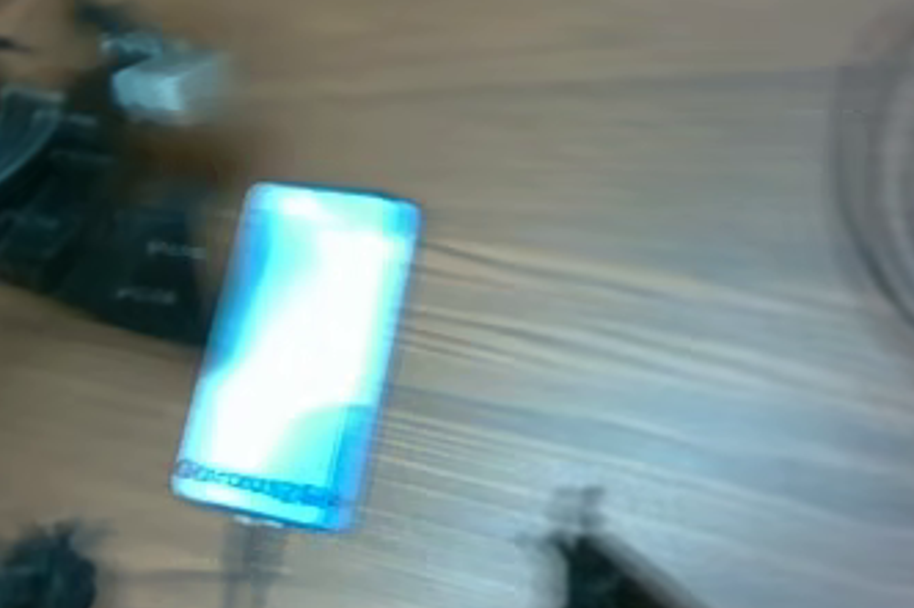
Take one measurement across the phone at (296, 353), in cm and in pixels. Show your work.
Physical size ≈ 15.7 cm
Edges: (258, 518), (335, 192)
Size in the image = √((335 - 258)² + (518 - 192)²) = 335 px
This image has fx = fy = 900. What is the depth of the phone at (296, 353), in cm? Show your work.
Distance = focal length × physical size / size in the image = 900 × 15.7 / 335 = 42.2 cm
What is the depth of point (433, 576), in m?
0.37
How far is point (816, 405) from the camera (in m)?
0.36
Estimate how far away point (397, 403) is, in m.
0.40
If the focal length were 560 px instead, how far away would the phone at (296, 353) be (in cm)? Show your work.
Distance = focal length × physical size / size in the image = 560 × 15.7 / 335 = 26.2 cm
